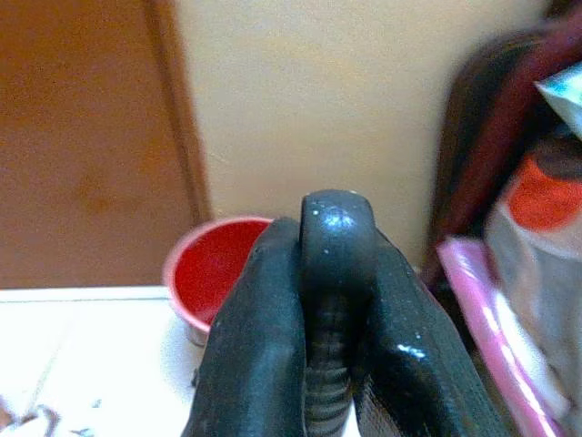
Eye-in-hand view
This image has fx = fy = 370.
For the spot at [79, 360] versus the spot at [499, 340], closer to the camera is the spot at [499, 340].
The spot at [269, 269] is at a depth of 6.7 centimeters.
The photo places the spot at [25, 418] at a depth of 72.1 centimeters.
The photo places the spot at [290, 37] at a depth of 55.6 centimeters.
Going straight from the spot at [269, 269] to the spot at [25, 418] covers 91.9 centimeters.
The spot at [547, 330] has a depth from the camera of 47.6 centimeters.
